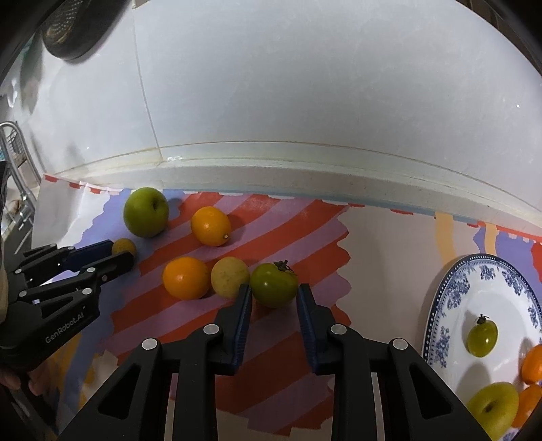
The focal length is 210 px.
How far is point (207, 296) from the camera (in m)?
0.140
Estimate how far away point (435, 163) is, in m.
0.148
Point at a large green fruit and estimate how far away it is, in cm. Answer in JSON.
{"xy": [145, 207], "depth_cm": 16.0}
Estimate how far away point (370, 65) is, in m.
0.107
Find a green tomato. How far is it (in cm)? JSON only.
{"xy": [273, 284], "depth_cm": 11.3}
